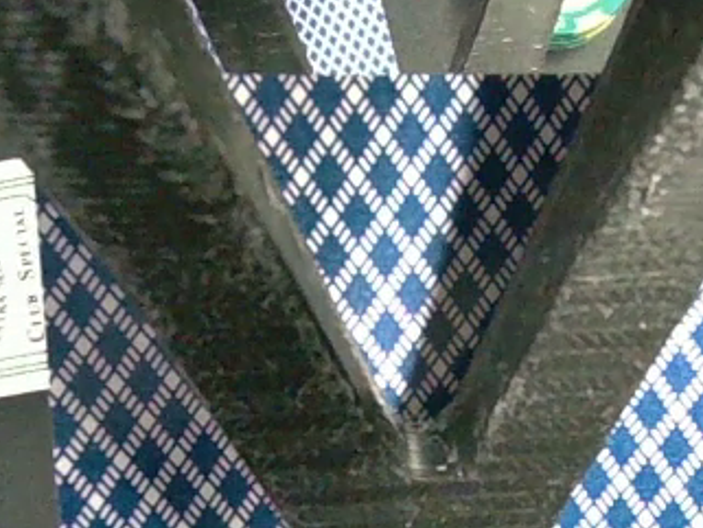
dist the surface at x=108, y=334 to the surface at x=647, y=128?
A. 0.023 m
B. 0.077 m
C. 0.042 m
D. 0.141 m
C

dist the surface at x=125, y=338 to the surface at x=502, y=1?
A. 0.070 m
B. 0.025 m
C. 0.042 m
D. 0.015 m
A

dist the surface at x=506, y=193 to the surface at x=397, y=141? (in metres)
0.009 m

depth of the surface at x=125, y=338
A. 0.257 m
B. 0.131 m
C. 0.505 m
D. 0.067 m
D

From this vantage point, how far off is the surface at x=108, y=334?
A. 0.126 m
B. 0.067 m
B

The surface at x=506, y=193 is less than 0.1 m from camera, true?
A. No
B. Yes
B

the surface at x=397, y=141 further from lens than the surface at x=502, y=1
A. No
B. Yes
A

